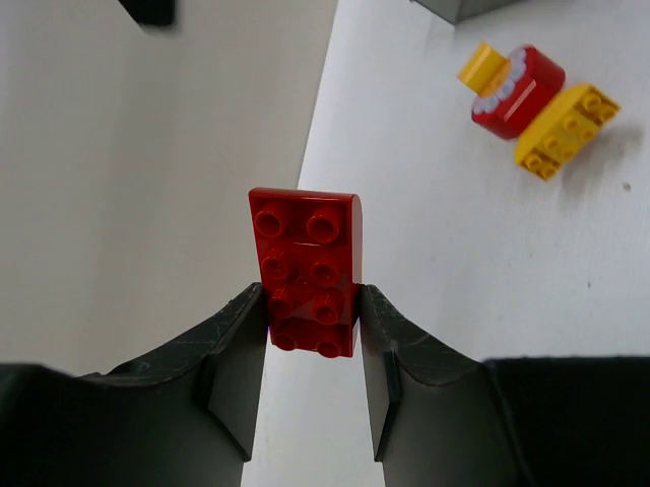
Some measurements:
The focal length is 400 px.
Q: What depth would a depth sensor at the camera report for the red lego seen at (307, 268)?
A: ~12.8 cm
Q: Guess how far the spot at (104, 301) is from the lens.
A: ~55.5 cm
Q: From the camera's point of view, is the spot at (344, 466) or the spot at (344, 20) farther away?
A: the spot at (344, 20)
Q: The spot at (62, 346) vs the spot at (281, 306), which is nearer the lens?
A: the spot at (281, 306)
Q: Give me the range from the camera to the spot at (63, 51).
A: ~49.1 cm
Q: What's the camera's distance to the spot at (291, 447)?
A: ~55.7 cm
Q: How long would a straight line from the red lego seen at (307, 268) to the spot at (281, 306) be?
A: ~1.8 cm
